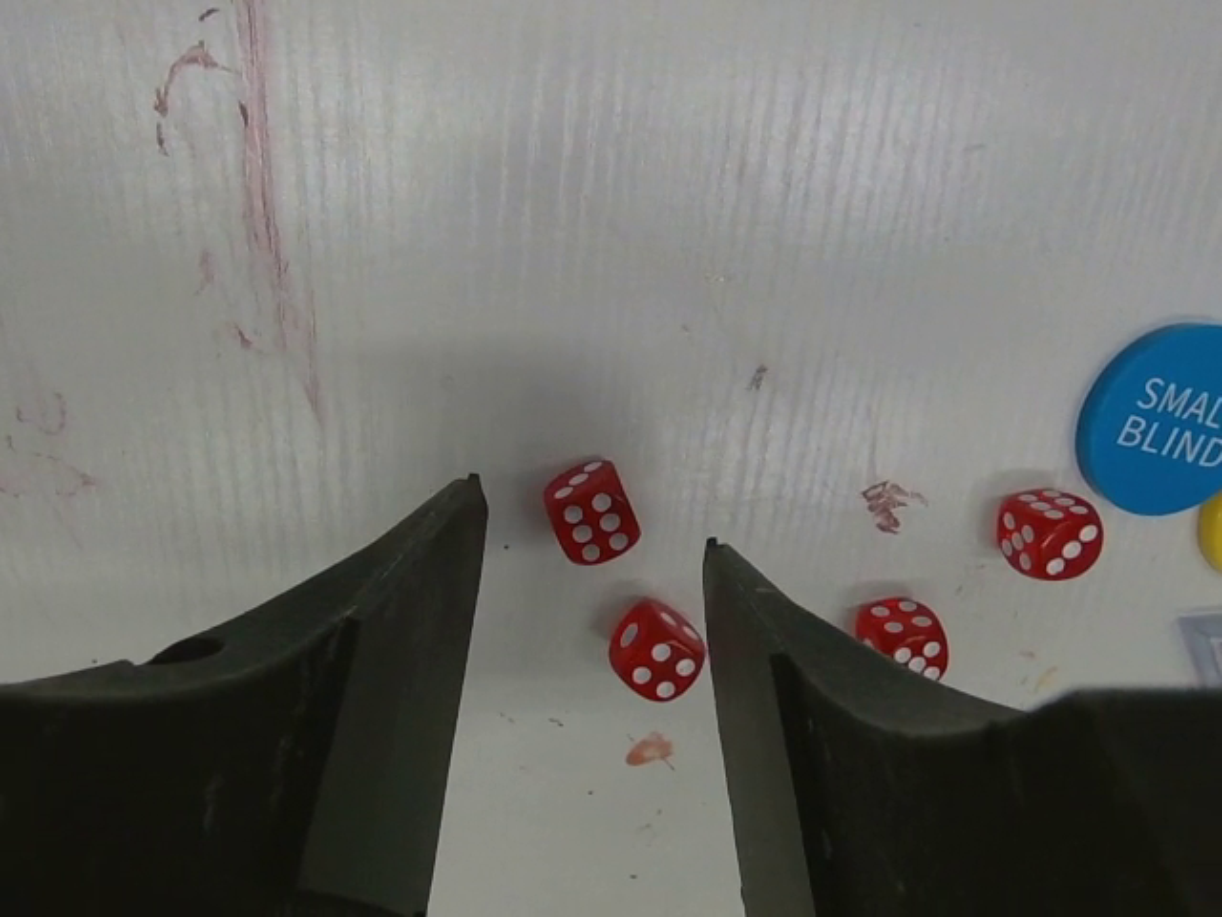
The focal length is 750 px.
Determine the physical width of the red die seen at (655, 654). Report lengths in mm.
Approximately 22 mm.
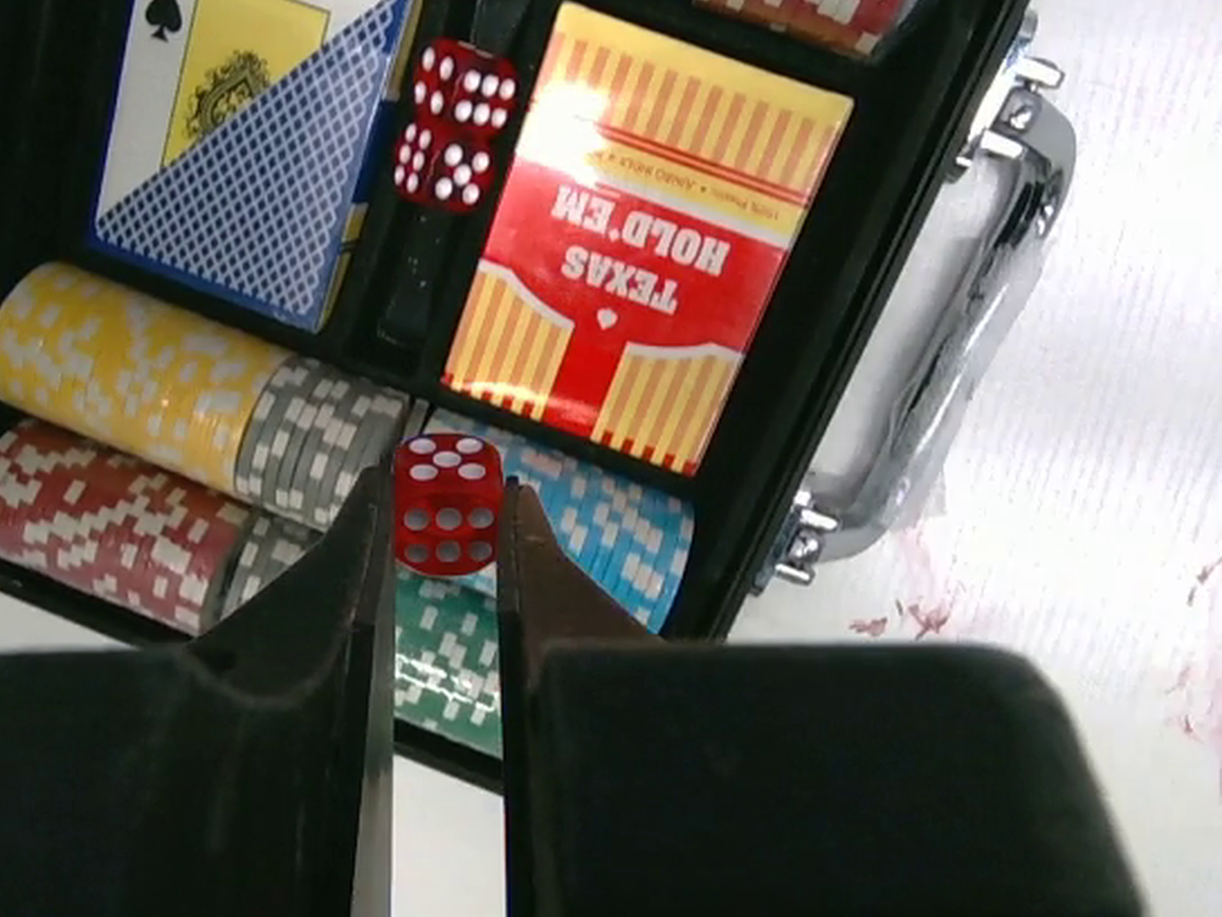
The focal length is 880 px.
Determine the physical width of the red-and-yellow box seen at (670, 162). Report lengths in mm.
Approximately 64 mm.
